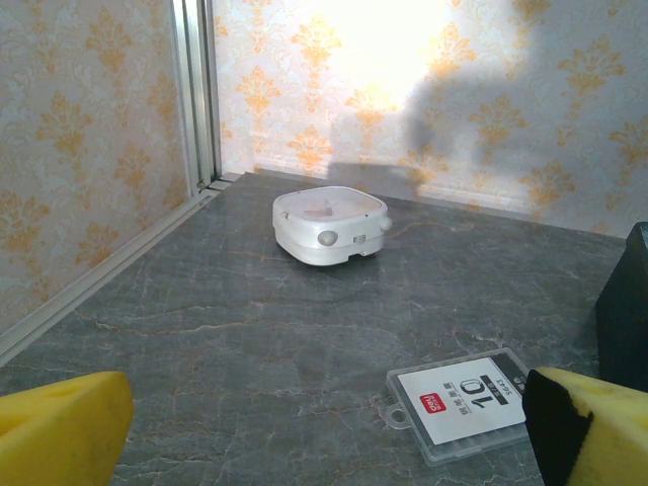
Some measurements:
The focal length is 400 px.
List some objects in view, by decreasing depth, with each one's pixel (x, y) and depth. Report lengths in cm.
1. white plastic device: [329, 225], 31.7 cm
2. black box: [622, 307], 25.9 cm
3. clear plastic case: [459, 408], 22.1 cm

